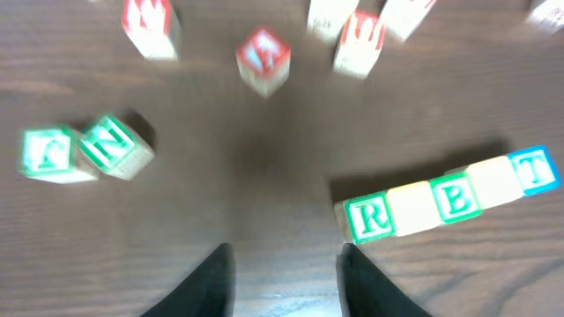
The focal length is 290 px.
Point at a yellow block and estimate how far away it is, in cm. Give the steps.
Position in the image: (411, 205)
Edges: (407, 184), (419, 230)
Span in pixels = √((419 − 407)² + (230 − 184)²) = 48 px
True span ≈ 3.0 cm
Depth = focal length × true span / span in pixels = 290 × 3.0 / 48 = 18.1 cm
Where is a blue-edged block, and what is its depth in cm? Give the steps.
Position in the image: (531, 159)
Edges: (526, 149), (545, 191)
Span in pixels = √((545 − 526)² + (191 − 149)²) = 46 px
True span ≈ 3.1 cm
Depth = focal length × true span / span in pixels = 290 × 3.1 / 46 = 19.5 cm
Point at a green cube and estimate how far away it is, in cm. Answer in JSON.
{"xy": [54, 161], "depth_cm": 18.2}
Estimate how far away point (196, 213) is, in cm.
20.8
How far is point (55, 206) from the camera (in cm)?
20.4
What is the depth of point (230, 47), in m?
0.24
